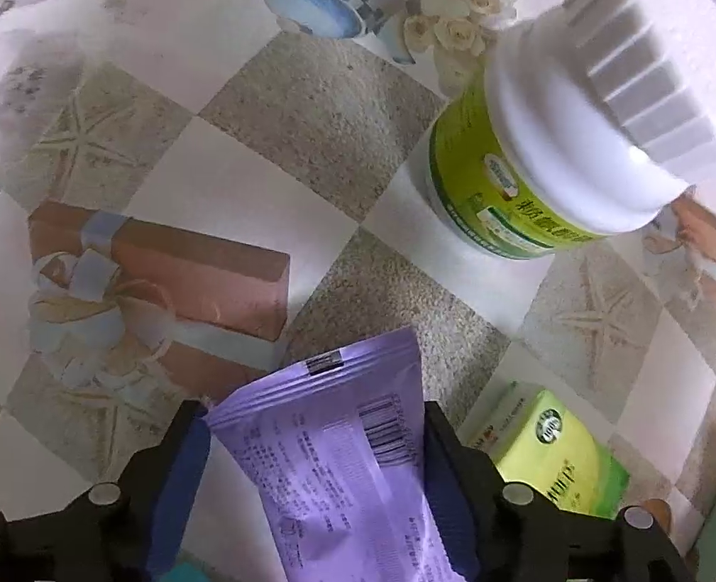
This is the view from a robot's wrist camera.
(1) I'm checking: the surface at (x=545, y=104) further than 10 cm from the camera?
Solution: No
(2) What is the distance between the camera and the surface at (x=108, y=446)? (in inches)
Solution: The surface at (x=108, y=446) sits about 4.6 in away.
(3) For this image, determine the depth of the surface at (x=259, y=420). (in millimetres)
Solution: That's 105 mm.
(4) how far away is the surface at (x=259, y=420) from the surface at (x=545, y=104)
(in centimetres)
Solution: Straight line: 9.8 cm.
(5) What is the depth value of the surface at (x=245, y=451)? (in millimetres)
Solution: Somewhere near 107 mm.
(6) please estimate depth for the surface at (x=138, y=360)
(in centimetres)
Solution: The camera is 12.2 cm from the surface at (x=138, y=360).
